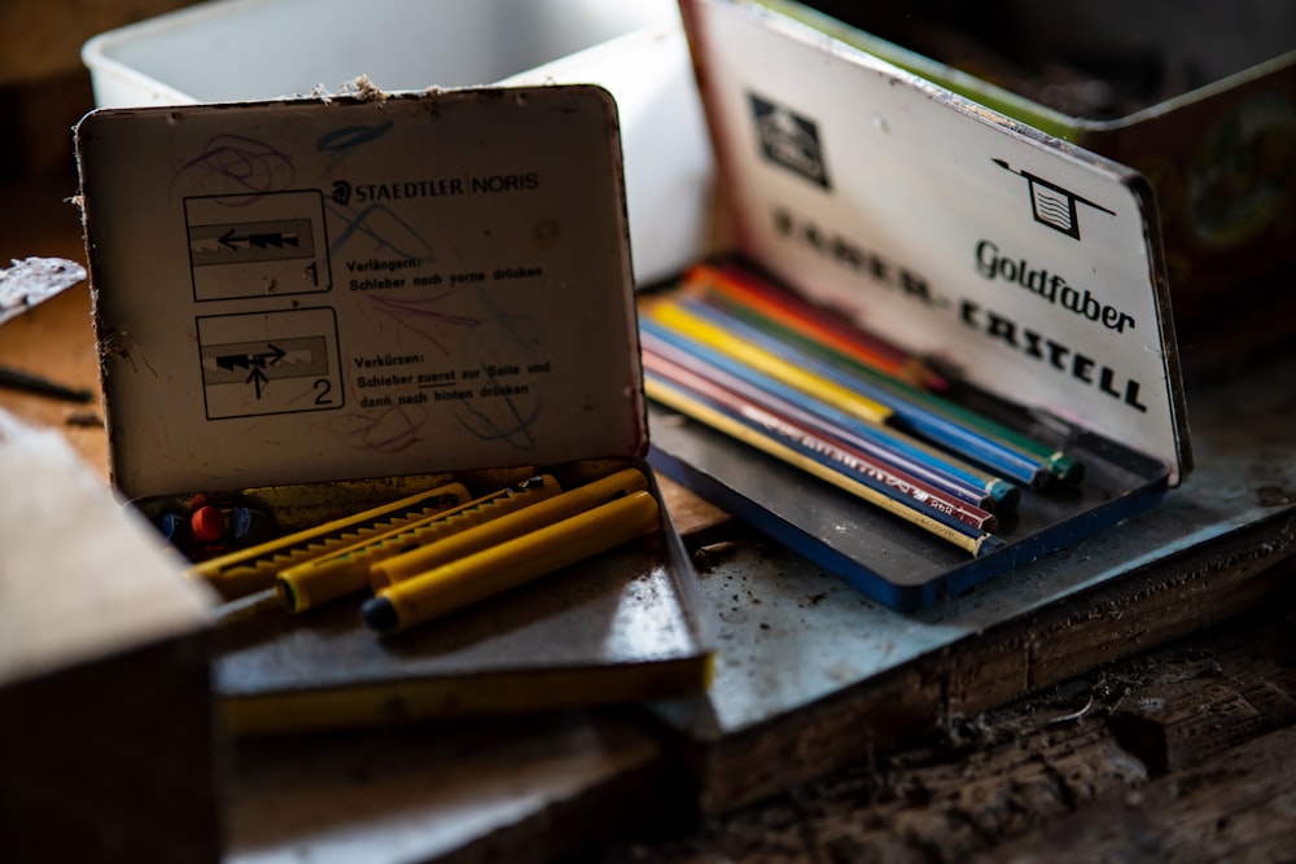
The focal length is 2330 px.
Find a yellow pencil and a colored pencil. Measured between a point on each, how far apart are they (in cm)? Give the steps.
Yellow pencil: pixel (511, 564), depth ≈ 58.3 cm
Colored pencil: pixel (885, 380), depth ≈ 70.2 cm
Gap across the image ≈ 11.6 cm
Depth gap = 70.2 - 58.3 = 11.9 cm
Distance = √(gap across the image² + depth gap²) = √(11.6² + 11.9²) = 16.6 cm
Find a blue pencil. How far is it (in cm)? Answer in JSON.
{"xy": [844, 424], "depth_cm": 67.5}
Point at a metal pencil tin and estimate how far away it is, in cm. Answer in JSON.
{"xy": [388, 371], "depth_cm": 60.9}
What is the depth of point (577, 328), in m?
0.612
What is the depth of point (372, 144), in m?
0.596
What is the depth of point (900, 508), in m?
0.633
